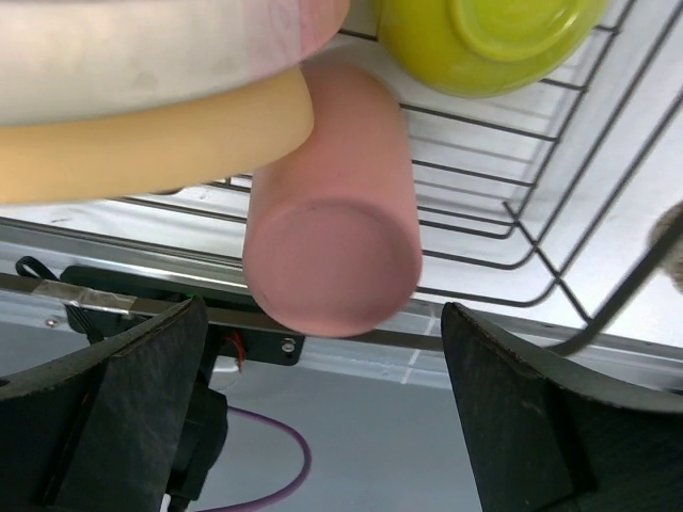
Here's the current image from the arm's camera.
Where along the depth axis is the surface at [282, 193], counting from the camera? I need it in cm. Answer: approximately 12.9cm
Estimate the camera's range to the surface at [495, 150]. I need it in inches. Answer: approximately 10.8in
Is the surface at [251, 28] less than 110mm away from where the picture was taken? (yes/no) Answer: yes
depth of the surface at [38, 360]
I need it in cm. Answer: approximately 39.4cm
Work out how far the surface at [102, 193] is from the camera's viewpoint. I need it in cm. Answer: approximately 8.5cm
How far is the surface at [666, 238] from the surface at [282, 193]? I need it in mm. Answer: approximately 170mm
